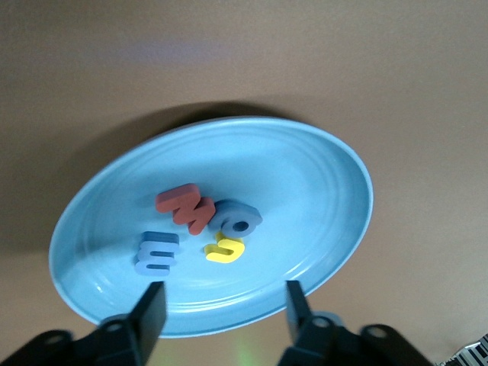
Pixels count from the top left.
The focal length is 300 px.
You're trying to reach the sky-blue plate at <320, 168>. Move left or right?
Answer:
Right.
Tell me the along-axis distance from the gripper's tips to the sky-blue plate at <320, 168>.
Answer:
0.028 metres.
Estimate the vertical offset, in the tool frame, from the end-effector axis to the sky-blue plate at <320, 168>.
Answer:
Up: 0.066 metres.
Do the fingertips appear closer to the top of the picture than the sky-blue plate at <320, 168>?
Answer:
No.
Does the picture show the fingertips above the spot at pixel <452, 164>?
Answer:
No.
